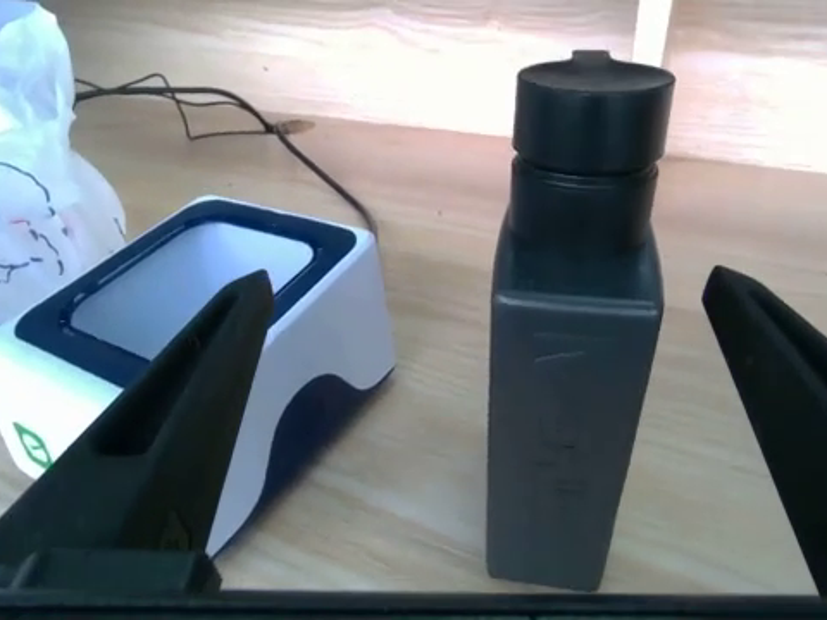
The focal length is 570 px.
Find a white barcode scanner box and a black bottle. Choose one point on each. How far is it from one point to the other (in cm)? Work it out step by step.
White barcode scanner box: at (61, 359), depth: about 16.6 cm
Black bottle: at (578, 285), depth: about 11.1 cm
Offset in the image plane: about 14.2 cm
Depth offset = 16.6 - 11.1 = 5.5 cm
Straight-line distance = sqrt(offset in the image plane^2 + depth offset^2) = sqrt(14.2^2 + 5.5^2) = 15.2 cm
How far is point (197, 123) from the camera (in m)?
0.559
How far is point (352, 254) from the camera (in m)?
0.196
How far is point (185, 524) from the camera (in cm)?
7.9
